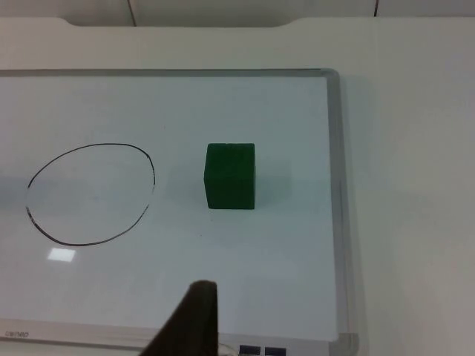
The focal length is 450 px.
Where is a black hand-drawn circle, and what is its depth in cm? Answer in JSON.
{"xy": [40, 229], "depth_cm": 47.4}
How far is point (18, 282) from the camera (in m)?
0.44
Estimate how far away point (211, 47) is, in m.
0.67
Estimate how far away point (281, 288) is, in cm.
40.8
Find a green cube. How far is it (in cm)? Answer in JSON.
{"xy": [230, 167], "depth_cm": 43.6}
